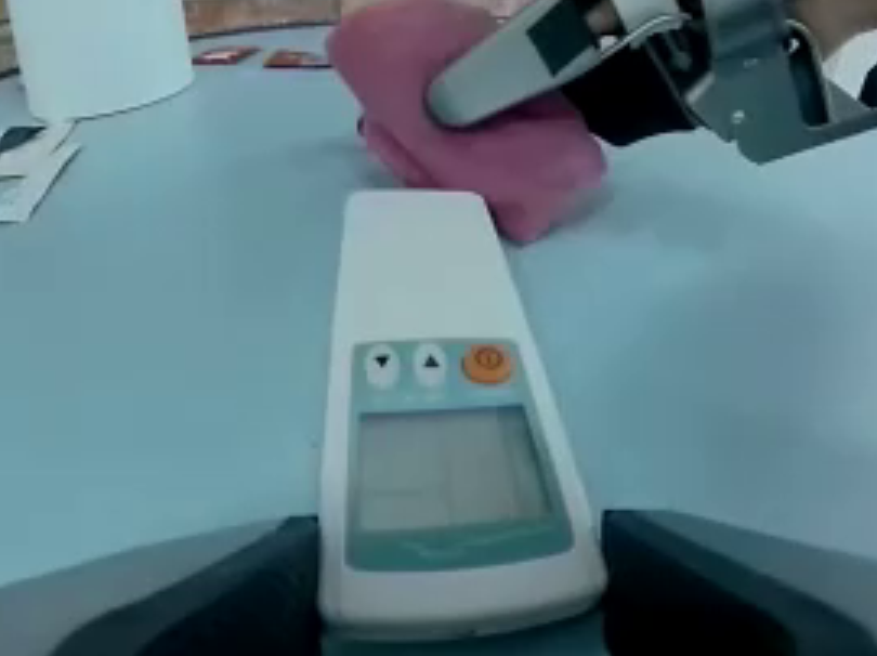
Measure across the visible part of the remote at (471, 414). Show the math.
Real size ≈ 5.4 cm
Edges: (326, 414), (557, 414)
Apparent size = 557 - 326 = 231 px
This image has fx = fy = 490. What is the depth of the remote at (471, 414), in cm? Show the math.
Distance = focal length · real size / apparent size = 490 · 5.4 / 231 = 11.5 cm
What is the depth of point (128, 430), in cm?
11.6
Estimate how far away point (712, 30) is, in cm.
13.8
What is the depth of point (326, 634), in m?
0.083
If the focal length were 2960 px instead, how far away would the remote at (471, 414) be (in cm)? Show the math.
Distance = focal length · real size / apparent size = 2960 · 5.4 / 231 = 69.2 cm
